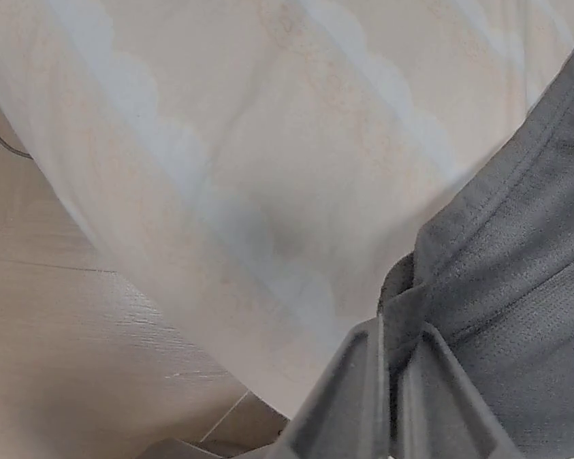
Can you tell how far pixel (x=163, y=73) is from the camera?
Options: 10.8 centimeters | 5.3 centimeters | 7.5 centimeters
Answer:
10.8 centimeters
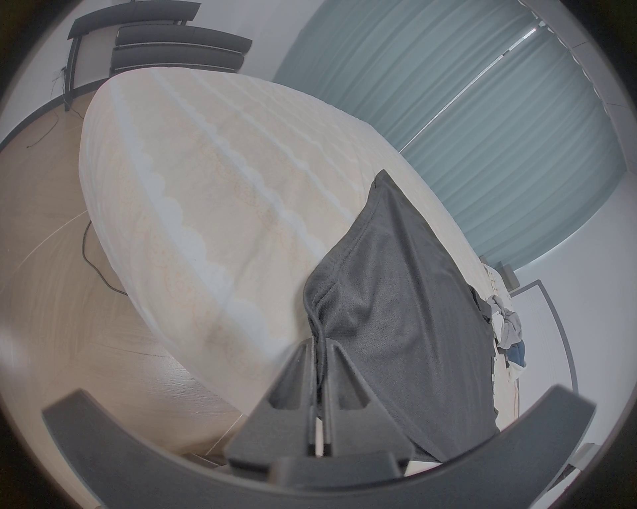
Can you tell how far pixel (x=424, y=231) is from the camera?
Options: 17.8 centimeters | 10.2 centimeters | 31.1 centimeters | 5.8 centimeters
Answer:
31.1 centimeters
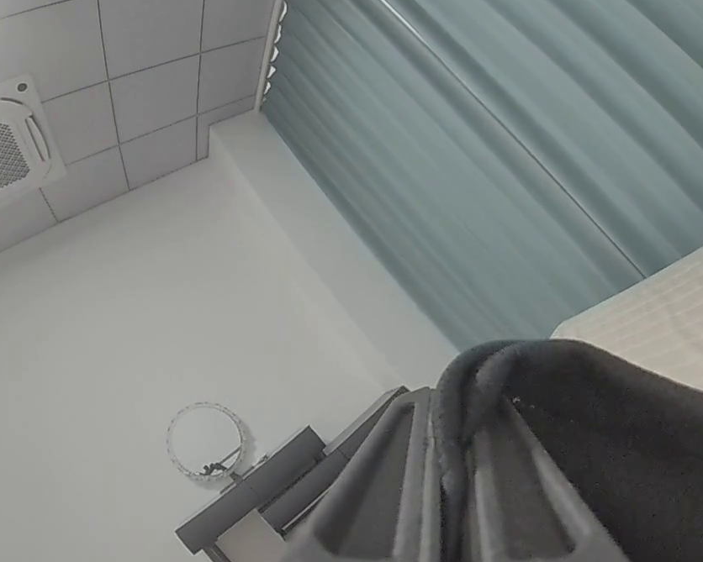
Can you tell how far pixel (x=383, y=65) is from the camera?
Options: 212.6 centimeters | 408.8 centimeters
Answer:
212.6 centimeters
